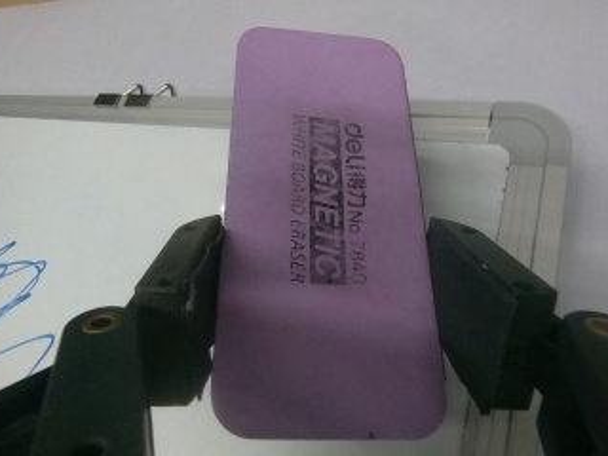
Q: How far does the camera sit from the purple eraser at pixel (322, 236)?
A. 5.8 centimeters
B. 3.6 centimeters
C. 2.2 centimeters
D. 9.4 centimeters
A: D
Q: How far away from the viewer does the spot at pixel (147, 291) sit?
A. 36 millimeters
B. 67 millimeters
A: B
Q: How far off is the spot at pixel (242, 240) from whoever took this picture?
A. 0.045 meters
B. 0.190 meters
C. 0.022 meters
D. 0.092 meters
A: D
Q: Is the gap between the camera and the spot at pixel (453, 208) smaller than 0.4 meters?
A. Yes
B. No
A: A
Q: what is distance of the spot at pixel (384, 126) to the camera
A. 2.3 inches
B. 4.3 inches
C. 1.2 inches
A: B
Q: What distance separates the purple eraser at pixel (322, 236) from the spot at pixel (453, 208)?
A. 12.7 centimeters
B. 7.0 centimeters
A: B
